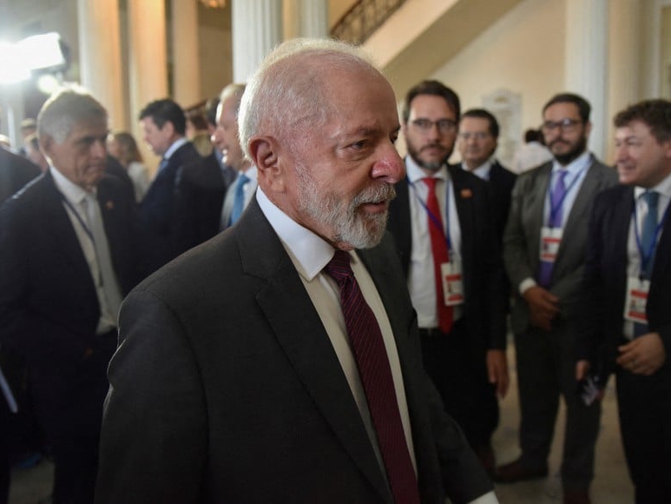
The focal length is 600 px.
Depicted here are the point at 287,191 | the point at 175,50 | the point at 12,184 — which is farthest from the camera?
the point at 175,50

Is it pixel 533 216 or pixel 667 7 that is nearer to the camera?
pixel 533 216

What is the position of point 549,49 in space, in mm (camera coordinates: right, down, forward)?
(3433, -3244, 9551)

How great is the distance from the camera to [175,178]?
3.62 metres

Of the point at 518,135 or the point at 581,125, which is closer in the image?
the point at 581,125

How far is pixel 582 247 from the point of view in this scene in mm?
2817

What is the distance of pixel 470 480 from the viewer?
126 centimetres

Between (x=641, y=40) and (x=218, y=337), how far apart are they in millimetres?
9271

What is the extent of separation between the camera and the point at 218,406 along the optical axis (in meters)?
0.88

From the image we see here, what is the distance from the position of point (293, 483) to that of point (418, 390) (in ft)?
1.25

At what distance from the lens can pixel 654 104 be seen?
2296 millimetres

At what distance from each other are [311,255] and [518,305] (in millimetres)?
2246

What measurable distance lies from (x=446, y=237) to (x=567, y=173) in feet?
3.11

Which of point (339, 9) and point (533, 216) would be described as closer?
point (533, 216)

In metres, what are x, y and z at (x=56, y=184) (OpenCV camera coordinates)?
(-1.05, -0.25, 2.27)

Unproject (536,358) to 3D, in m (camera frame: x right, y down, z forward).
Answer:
(1.04, 0.55, 3.06)

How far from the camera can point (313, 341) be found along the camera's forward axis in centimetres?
96

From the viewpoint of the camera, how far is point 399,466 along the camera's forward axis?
104 centimetres

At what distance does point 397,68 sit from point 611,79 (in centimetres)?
340

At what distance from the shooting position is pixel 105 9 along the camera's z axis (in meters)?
9.10

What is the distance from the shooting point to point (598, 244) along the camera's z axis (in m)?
2.48

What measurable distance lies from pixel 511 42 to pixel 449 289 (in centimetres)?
870

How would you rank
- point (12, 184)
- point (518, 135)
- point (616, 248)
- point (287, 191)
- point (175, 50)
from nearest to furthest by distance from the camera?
point (287, 191) → point (616, 248) → point (12, 184) → point (518, 135) → point (175, 50)
